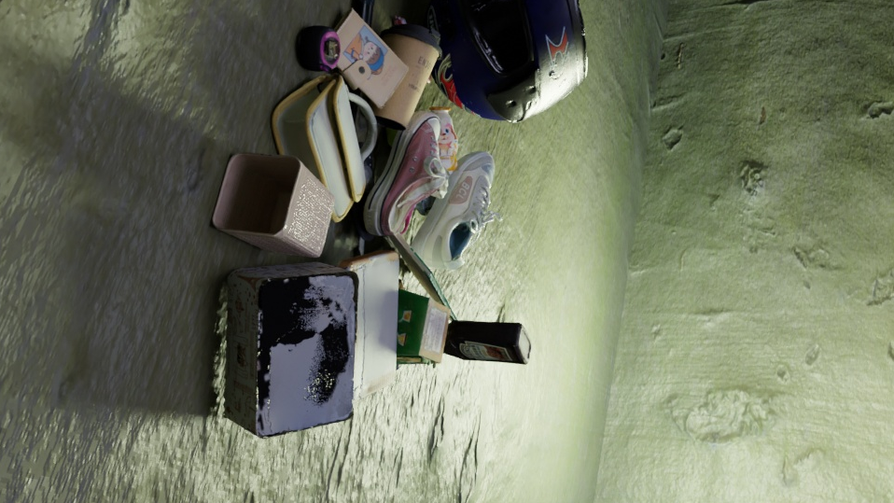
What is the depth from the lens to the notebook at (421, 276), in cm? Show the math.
Opposite edges: (389, 234), (455, 317)
Real size across the view ~ 15.7 cm
Apparent size = sqrt((455 - 389)**2 + (317 - 234)**2) = 106 px
Focal length ~ 860 px
Distance = focal length * real size / apparent size = 860 * 15.7 / 106 = 127.4 cm
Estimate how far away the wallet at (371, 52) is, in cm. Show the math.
Opposite edges: (335, 30), (395, 90)
Real size across the view ~ 11.3 cm
Apparent size = sqrt((395 - 335)**2 + (90 - 30)**2) = 85 px
Distance = focal length * real size / apparent size = 860 * 11.3 / 85 = 114.3 cm
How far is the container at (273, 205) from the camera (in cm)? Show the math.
Opposite edges: (220, 189), (331, 219)
Real size across the view ~ 12.8 cm
Apparent size = sqrt((331 - 220)**2 + (219 - 189)**2) = 115 px
Distance = focal length * real size / apparent size = 860 * 12.8 / 115 = 95.7 cm
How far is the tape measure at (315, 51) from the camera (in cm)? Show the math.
Opposite edges: (318, 25), (318, 72)
Real size across the view ~ 5.8 cm
Apparent size = 72 - 25 = 47 px
Distance = focal length * real size / apparent size = 860 * 5.8 / 47 = 106.1 cm
